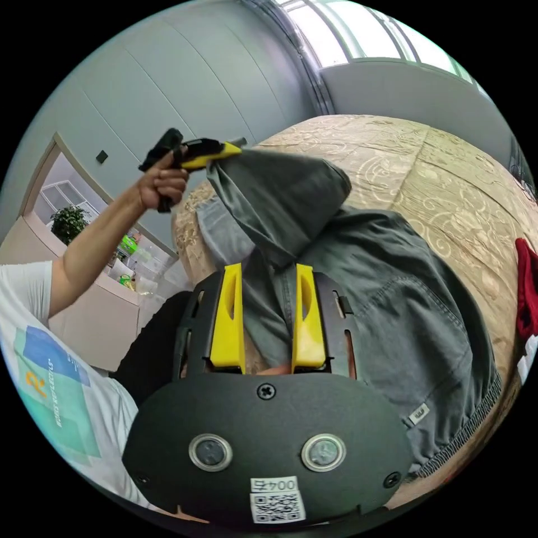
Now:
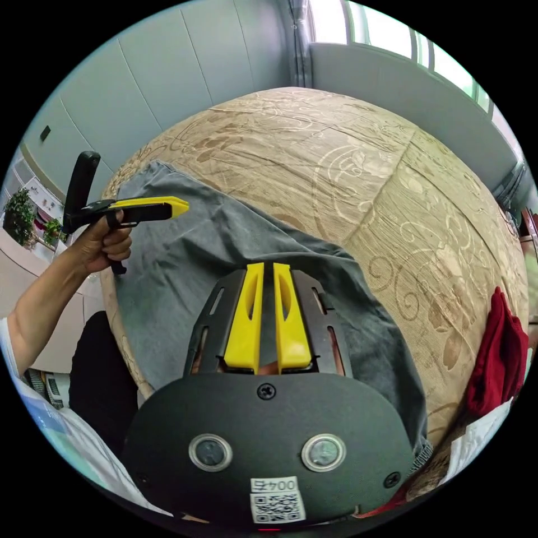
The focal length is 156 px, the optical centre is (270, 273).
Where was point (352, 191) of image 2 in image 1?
[384, 185]
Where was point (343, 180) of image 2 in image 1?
[377, 180]
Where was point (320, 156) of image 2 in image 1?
[358, 167]
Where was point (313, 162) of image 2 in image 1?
[354, 172]
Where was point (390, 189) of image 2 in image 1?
[411, 179]
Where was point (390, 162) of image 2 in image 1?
[408, 162]
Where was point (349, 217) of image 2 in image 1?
[385, 199]
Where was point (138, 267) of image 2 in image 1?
[236, 245]
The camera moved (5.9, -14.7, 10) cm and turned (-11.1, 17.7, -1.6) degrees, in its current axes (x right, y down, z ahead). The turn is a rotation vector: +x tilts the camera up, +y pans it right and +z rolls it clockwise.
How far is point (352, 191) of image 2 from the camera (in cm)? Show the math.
Match in image 1: (384, 185)
Lens distortion: too large to triangulate
Estimated depth: about 26.8 cm
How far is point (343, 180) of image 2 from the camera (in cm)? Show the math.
Match in image 1: (377, 180)
Lens distortion: too large to triangulate
Estimated depth: about 28.1 cm
